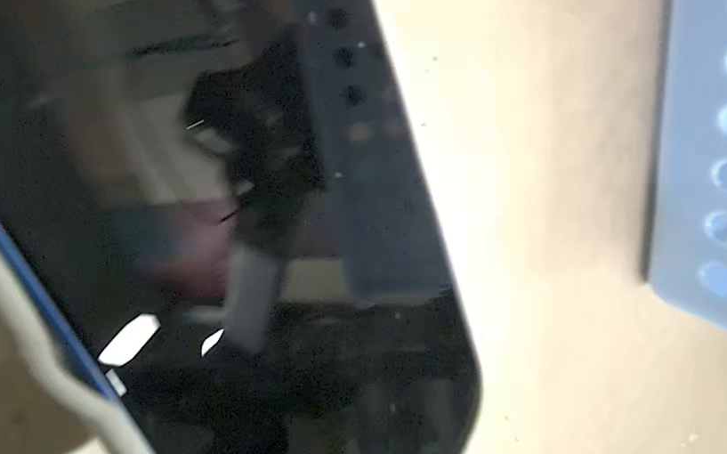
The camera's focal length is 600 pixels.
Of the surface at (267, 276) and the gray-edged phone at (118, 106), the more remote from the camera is the surface at (267, 276).
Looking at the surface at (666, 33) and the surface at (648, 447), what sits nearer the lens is the surface at (666, 33).
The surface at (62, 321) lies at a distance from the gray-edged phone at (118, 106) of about 2.8cm.
